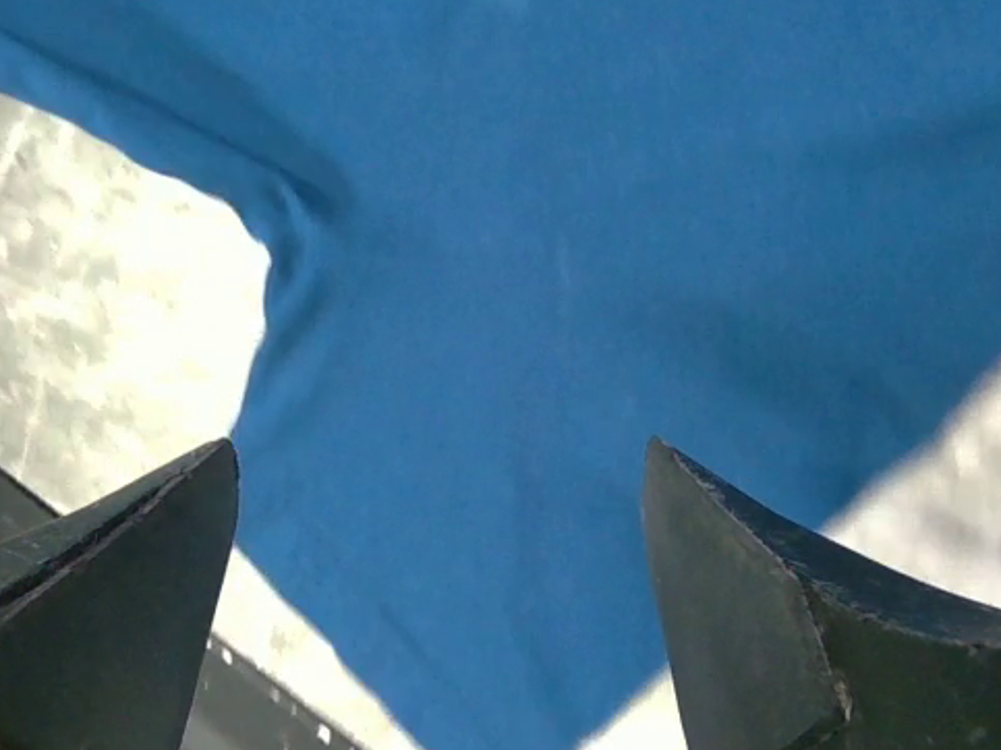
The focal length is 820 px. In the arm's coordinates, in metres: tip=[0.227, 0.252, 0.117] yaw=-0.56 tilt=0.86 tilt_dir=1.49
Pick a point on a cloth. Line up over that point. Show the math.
Cloth: pixel (606, 160)
Spot straight below the gripper: (614, 383)
Offset right in the image ~ -0.004 m
Offset up in the image ~ 0.063 m
Image right, in the arm's axes = (cos(yaw), sin(yaw)) = (cos(-0.56), sin(-0.56)) = (0.847, -0.531)
Image up, in the arm's axes = (-sin(yaw), cos(yaw)) = (0.531, 0.847)
Move = offset right * image right + offset up * image up = -0.004 * (0.847, -0.531) + 0.063 * (0.531, 0.847) = (0.030, 0.055) m
Target = tip + move = (0.227, 0.252) + (0.030, 0.055) = (0.257, 0.307) m
Length of the move = sqrt(0.030**2 + 0.055**2) = 0.063 m
Lined up before the move (within 0.02 m)? 0.063 >= 0.02, so no
